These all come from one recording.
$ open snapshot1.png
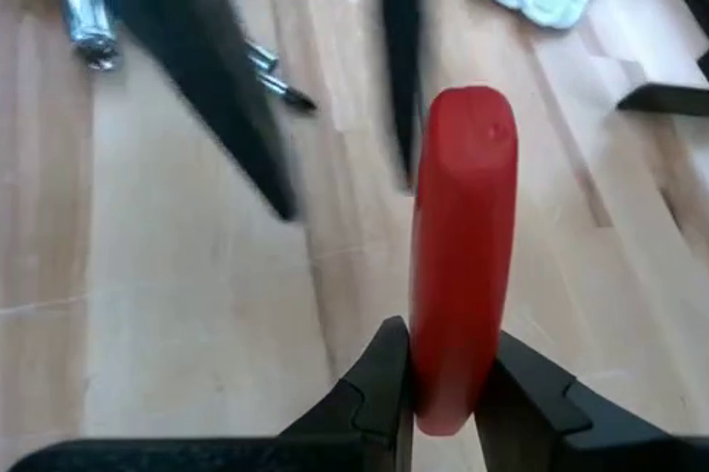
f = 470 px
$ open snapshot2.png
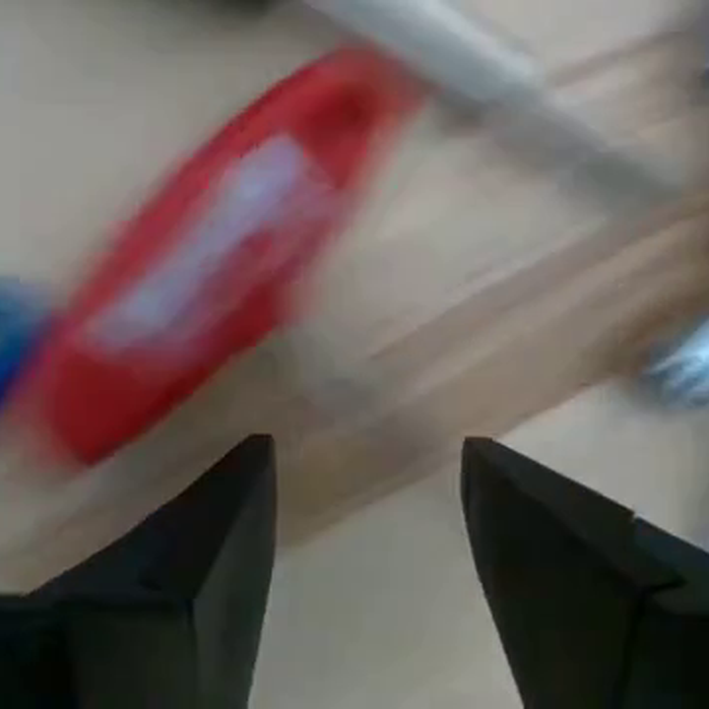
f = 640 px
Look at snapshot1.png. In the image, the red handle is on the right.
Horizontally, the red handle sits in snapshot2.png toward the left.
